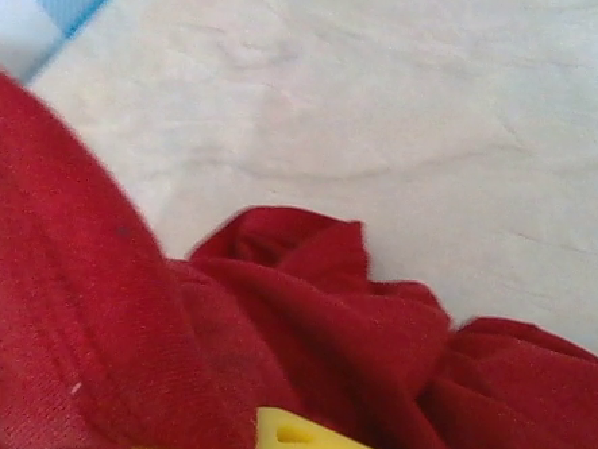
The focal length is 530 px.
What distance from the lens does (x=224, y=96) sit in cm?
45.3

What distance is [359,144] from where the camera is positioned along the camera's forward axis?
37.4cm

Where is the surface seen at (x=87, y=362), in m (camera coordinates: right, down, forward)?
(-0.031, 0.020, 0.075)

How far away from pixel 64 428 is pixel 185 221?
0.320 meters

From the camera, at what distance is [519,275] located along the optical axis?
29.0 cm

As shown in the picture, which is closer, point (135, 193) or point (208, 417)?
point (208, 417)

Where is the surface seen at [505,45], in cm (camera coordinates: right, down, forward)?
(14.0, -12.2, 38.0)

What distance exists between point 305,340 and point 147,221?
25.4cm

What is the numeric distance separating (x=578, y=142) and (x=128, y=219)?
304 mm

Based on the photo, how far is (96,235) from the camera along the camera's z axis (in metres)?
0.084

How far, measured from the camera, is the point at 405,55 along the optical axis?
15.98 inches

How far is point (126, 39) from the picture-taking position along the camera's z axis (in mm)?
563

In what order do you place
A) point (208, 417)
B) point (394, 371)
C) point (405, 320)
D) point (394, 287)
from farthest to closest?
point (394, 287) > point (405, 320) > point (394, 371) > point (208, 417)

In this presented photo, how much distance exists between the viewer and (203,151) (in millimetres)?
425

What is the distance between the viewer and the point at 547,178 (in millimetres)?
316

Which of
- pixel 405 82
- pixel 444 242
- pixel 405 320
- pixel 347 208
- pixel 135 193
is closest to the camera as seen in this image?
pixel 405 320

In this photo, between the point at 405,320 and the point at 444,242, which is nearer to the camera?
the point at 405,320

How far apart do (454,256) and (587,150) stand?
97mm

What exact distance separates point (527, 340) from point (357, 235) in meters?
0.092

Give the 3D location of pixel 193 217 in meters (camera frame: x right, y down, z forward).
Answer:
(-0.079, -0.005, 0.389)

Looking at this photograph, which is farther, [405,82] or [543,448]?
[405,82]

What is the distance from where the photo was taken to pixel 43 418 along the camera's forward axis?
7.7cm

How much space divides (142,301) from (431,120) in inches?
12.47
